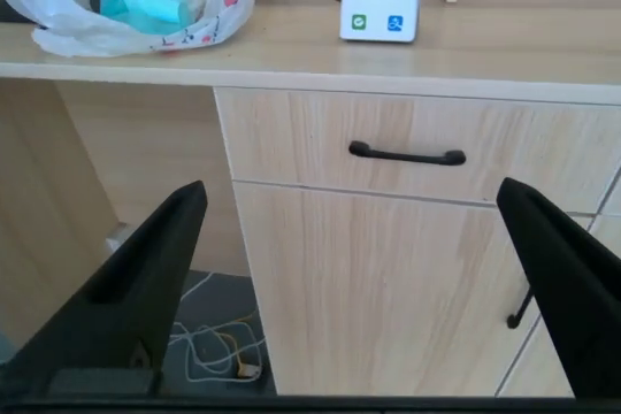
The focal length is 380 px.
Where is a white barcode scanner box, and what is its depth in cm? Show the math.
Position in the image: (381, 21)
Edge pixels: (340, 21), (416, 21)
Size in the image = 416 − 340 = 76 px
Real size ≈ 9.1 cm
Distance from the camera = focal length × real size ÷ size in the image = 380 × 9.1 ÷ 76 = 45.5 cm
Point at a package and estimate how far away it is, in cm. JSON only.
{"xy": [117, 39], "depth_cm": 43.1}
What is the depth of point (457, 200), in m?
0.454
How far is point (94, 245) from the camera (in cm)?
124.9
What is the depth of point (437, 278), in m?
0.552
